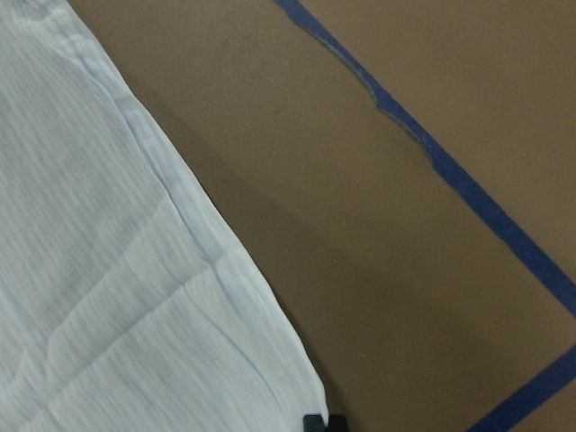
the point at <404, 419> z distance from camera - 7.4 in
the point at <292, 163> depth - 8.4 in
more distant: the point at <312, 310> or the point at <6, 85> - The point at <6, 85>
viewer distance to the point at <171, 204> - 8.6 in
depth at the point at <64, 274> - 9.0 in
the point at <117, 301> camera depth - 8.6 in
